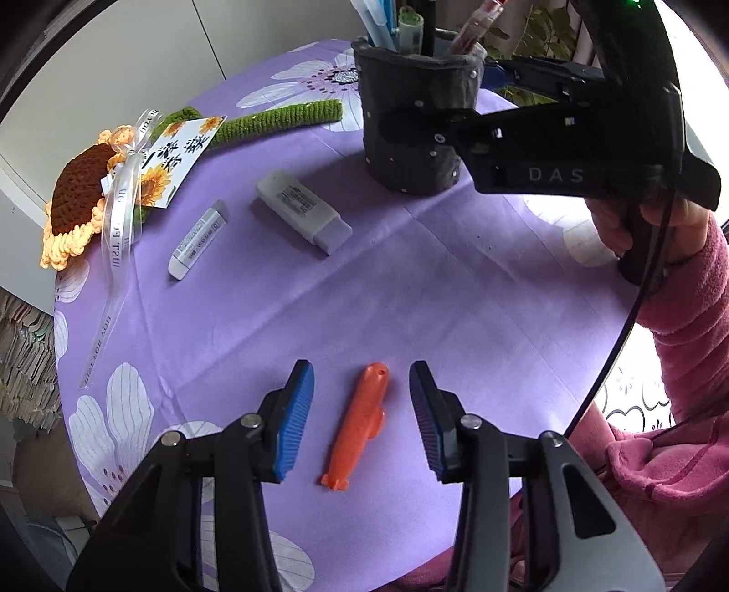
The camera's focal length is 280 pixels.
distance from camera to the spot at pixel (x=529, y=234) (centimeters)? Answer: 15.9
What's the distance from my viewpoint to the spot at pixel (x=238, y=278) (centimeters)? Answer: 16.3
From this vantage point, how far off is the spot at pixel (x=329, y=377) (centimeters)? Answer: 13.7
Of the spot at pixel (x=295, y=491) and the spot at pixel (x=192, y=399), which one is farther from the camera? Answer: spot at pixel (x=192, y=399)
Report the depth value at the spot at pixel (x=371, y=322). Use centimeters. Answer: 14.7
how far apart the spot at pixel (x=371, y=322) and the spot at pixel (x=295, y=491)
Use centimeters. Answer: 10.0
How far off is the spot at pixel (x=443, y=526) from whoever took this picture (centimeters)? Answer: 10.3
